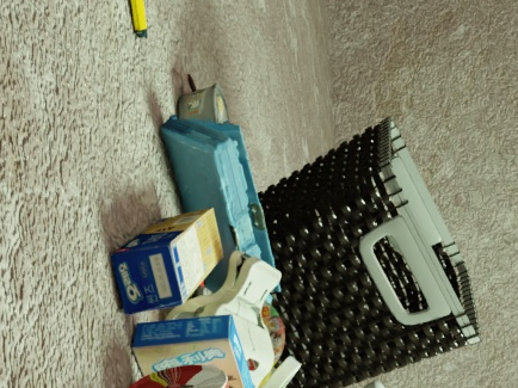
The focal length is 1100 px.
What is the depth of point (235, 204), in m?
1.154
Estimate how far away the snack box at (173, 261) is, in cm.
99.8
